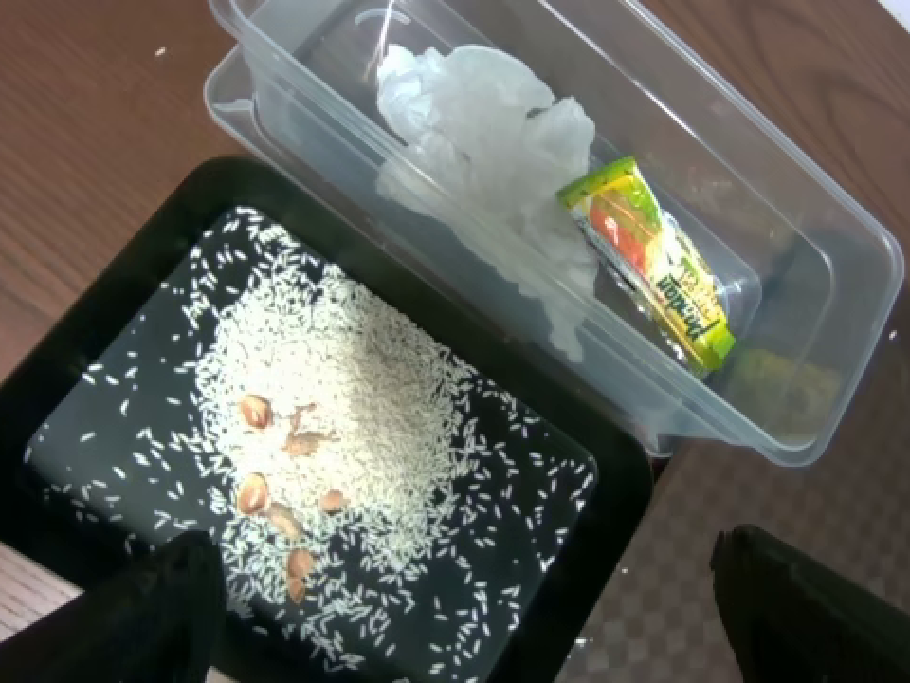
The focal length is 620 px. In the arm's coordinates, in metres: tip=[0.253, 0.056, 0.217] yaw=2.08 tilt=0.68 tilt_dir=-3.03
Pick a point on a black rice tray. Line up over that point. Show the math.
Black rice tray: pixel (419, 518)
Spot straight below the gripper: (327, 477)
Gap right in the image ≈ 0.047 m
Gap up in the image ≈ -0.022 m
Image right, in the arm's axes = (cos(yaw), sin(yaw)) = (cos(2.08), sin(2.08)) = (-0.487, 0.873)
Image up, in the arm's axes = (-sin(yaw), cos(yaw)) = (-0.873, -0.487)
Move = gap right × image right + gap up × image up = 0.047 × (-0.487, 0.873) + (-0.022) × (-0.873, -0.487) = (-0.004, 0.052) m
Goal = tip + move = (0.253, 0.056) + (-0.004, 0.052) = (0.249, 0.108) m
Length of the move = √((-0.004)² + 0.052²) = 0.052 m
Lined up to begin with (within 0.02 m)? 0.052 ≥ 0.02, so no
